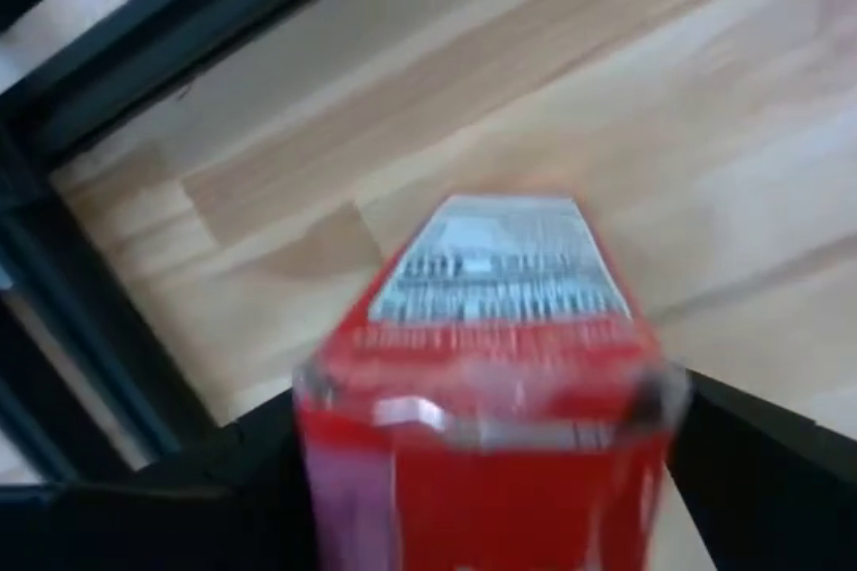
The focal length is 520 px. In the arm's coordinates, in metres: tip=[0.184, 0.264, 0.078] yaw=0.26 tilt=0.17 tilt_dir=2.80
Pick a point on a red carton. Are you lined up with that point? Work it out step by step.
Red carton: at (489, 395)
Spot straight below the gripper: (508, 379)
Offset right in the picture ≈ 0.002 m
Offset up in the picture ≈ 0.021 m (measured parallel to the ground, though from here the point appears below the landing spot)
Picture right, in the arm's axes = (cos(yaw), sin(yaw)) = (cos(0.26), sin(0.26)) = (0.966, 0.257)
Picture up, in the arm's axes = (-sin(yaw), cos(yaw)) = (-0.257, 0.966)
Move = offset right × picture right + offset up × picture up = 0.002 × (0.966, 0.257) + 0.021 × (-0.257, 0.966) = (-0.003, 0.021) m
Goal = tip + move = (0.184, 0.264) + (-0.003, 0.021) = (0.181, 0.285) m
Distance to move = √((-0.003)² + 0.021²) = 0.021 m
Lined up (within 0.02 m)? 0.021 ≥ 0.02, so no
